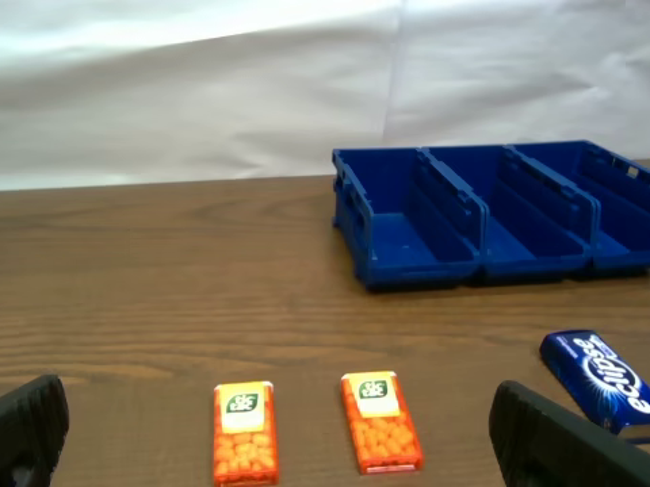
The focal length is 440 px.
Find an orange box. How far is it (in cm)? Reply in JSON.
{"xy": [389, 451], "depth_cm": 25.3}
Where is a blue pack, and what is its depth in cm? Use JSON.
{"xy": [618, 399], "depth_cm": 26.7}
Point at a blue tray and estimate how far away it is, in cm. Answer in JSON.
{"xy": [527, 210], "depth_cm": 44.6}
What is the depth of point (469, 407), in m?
0.291
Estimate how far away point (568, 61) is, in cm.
56.2
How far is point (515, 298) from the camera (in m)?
0.387
